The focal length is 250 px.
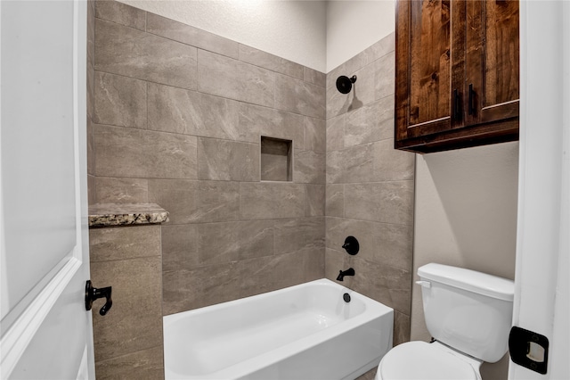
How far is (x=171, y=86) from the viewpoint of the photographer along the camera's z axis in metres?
1.66

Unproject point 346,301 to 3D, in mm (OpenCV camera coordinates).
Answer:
(513, 919, 2041)

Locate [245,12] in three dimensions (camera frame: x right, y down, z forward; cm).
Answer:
(-31, -139, 193)

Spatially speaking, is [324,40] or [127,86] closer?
[127,86]

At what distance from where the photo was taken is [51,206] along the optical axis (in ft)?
1.09

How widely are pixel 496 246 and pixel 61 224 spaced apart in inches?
69.1

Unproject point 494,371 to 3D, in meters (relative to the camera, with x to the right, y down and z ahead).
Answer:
(1.11, 0.96, 1.31)

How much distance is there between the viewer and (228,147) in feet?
6.13

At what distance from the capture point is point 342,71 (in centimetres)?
219

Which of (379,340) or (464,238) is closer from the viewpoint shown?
(464,238)

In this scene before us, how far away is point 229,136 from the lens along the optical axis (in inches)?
73.7

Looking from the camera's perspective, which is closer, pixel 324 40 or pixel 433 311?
pixel 433 311

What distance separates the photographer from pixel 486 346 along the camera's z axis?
1.18 m

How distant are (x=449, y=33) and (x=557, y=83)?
99 centimetres

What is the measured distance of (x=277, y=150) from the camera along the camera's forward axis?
2184 millimetres

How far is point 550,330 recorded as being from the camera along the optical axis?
14.1 inches

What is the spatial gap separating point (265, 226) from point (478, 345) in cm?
146

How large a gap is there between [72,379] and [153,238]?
55 centimetres

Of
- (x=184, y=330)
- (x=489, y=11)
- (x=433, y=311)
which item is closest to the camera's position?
(x=489, y=11)

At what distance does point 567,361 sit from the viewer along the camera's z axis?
34 cm

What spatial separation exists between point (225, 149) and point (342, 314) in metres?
1.66

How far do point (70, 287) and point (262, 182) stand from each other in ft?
5.32

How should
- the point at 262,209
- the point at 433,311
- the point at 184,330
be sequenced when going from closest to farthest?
the point at 433,311 → the point at 184,330 → the point at 262,209
